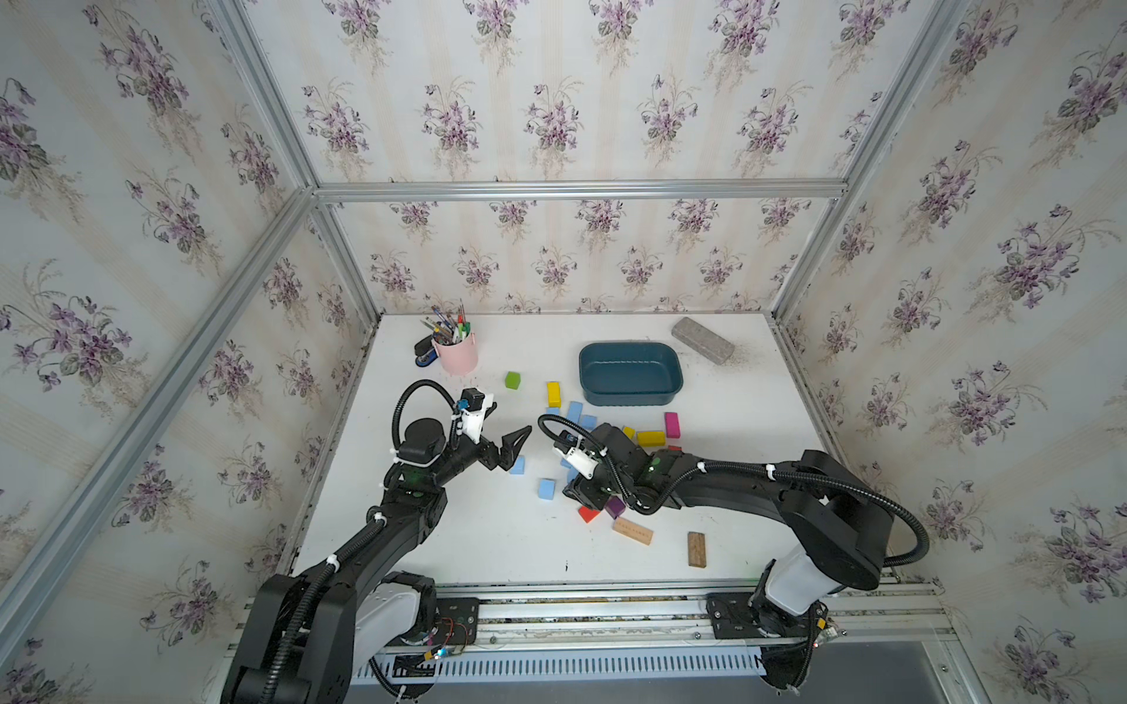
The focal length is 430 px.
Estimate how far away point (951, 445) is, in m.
0.753
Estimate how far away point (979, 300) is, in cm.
70.5
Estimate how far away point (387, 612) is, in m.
0.563
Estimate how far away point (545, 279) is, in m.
1.187
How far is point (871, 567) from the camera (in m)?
0.437
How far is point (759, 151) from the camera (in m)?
0.935
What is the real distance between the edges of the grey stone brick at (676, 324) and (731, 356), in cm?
16.5
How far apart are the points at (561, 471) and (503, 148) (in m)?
0.707
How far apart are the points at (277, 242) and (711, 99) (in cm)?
88.6
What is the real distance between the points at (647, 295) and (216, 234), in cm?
96.8
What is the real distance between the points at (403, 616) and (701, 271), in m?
1.025
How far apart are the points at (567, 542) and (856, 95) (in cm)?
104.7
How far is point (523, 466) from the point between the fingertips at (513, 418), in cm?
16.1
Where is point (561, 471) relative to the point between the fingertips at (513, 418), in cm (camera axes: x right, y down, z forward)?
9.1, 13.1, 10.4
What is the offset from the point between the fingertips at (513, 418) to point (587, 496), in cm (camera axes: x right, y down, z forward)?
13.9, 13.1, -5.5
